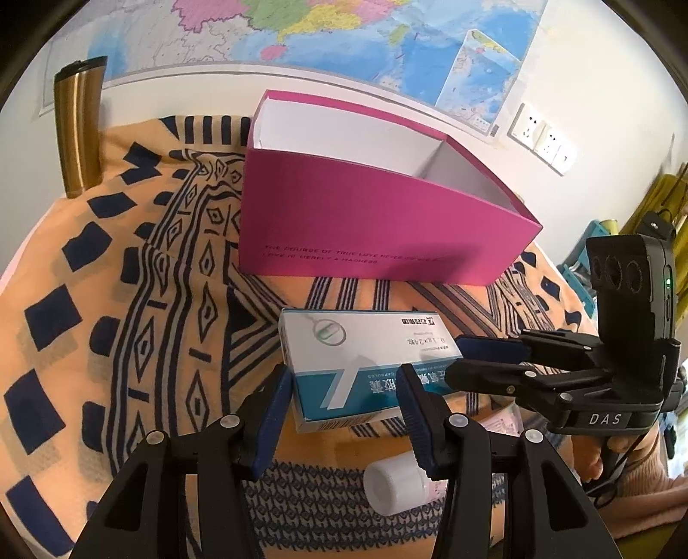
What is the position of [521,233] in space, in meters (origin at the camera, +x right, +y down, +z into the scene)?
(0.183, -0.072, 0.224)

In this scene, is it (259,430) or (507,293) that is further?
(507,293)

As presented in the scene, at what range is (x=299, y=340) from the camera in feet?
0.44

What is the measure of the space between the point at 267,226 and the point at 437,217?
0.13 metres

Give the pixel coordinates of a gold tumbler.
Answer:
(79, 128)

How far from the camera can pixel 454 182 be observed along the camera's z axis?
35.1 centimetres

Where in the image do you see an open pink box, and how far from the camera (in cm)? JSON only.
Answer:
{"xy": [379, 227], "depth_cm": 19.1}

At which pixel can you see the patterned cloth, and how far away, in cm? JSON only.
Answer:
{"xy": [142, 301], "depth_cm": 15.5}

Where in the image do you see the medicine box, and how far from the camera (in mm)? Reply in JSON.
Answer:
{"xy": [361, 366], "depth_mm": 135}

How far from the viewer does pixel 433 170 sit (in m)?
0.39

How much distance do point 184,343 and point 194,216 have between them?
0.474ft

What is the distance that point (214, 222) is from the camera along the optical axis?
0.23 metres

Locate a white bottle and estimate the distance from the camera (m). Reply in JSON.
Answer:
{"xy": [397, 486], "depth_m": 0.105}

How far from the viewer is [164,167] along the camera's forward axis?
0.905 ft

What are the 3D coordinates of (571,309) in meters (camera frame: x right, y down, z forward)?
(0.404, 0.012, 0.347)

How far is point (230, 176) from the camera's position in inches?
11.33

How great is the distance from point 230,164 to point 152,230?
161 millimetres

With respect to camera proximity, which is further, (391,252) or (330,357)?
(391,252)

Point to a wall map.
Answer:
(344, 34)

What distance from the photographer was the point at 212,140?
30.0 cm

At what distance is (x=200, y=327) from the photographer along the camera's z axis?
16.0 cm

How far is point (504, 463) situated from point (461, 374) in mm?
74

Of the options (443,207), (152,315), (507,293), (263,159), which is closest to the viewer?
(263,159)
